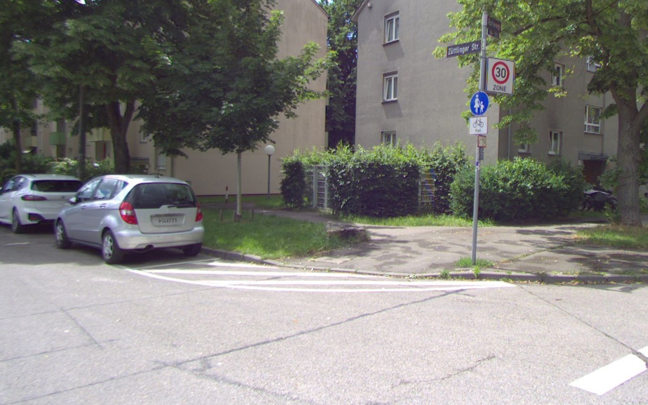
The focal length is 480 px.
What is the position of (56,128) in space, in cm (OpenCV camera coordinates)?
(-2383, -645, 4533)

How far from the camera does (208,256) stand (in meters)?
9.76

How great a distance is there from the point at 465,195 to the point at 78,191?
10774 millimetres

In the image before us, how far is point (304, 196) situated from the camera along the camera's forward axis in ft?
65.0

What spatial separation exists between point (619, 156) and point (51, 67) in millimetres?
15243

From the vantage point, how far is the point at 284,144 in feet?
100

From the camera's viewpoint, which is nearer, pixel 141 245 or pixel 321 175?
pixel 141 245

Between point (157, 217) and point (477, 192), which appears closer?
point (157, 217)

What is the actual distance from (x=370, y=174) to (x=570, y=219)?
271 inches

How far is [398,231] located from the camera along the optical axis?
12252 mm

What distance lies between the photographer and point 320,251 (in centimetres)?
978

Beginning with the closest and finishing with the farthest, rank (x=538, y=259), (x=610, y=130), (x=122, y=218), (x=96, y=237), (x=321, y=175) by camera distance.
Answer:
(x=538, y=259), (x=122, y=218), (x=96, y=237), (x=321, y=175), (x=610, y=130)

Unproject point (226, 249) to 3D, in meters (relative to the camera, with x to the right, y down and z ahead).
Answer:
(-1.94, 0.91, 10.00)

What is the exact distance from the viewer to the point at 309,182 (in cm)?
2030

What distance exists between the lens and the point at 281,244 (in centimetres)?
1000

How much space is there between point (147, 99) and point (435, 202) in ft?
34.5

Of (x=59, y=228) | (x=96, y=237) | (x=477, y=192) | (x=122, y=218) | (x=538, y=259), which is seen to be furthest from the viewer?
(x=477, y=192)

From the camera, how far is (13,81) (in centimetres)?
1954

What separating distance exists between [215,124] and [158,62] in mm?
2023

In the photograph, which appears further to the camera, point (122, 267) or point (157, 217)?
point (157, 217)

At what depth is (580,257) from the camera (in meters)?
8.42

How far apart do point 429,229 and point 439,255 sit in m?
3.56

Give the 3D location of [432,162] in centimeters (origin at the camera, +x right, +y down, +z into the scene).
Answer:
(422, -150, 1824)
